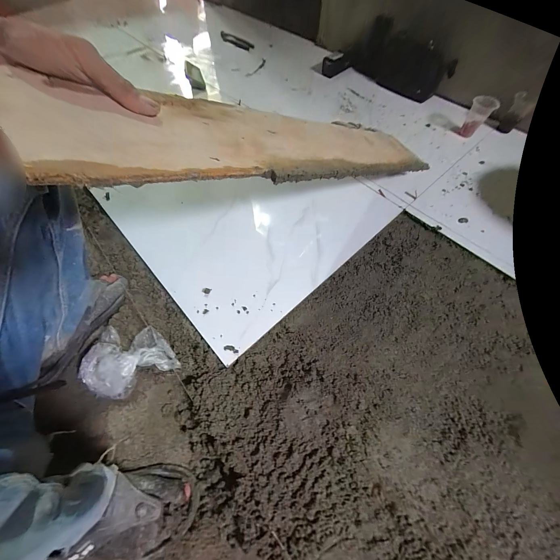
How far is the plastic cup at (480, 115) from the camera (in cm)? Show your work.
Endpoints: (494, 97), (458, 133)
True size: about 15.5 cm
Apparent size = sqrt((494 - 458)^2 + (133 - 97)^2) = 51 px
Focal length: about 240 px
Depth = focal length * true size / apparent size = 240 * 15.5 / 51 = 72.9 cm
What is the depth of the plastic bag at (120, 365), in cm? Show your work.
Endpoints: (79, 365), (180, 365)
True size: about 20.3 cm
Apparent size = 180 - 79 = 101 px
Depth = focal length * true size / apparent size = 240 * 20.3 / 101 = 48.2 cm
